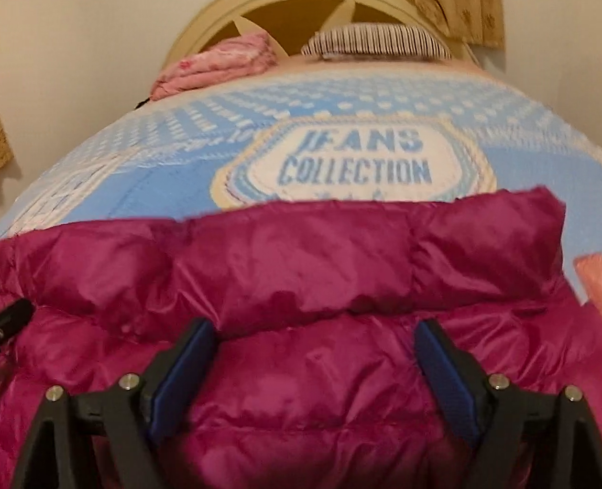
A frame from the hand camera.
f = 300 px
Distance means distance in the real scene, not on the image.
distance from point <303, 125> to point <248, 170> is roughly 16.0 centimeters
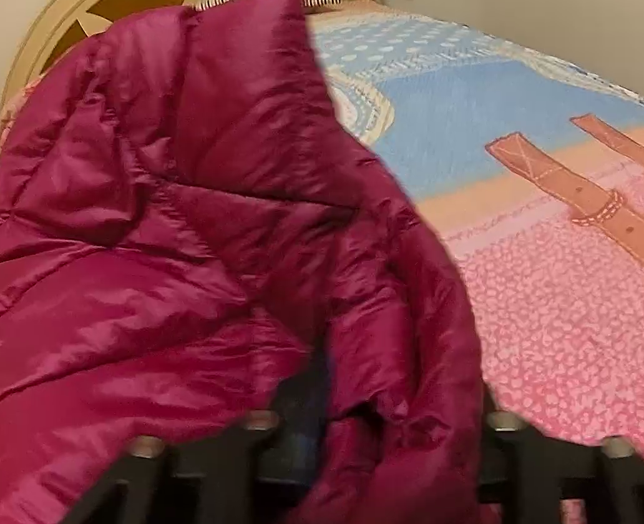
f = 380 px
distance from point <422, 5> to point <349, 230> is roughly 194.5 centimeters
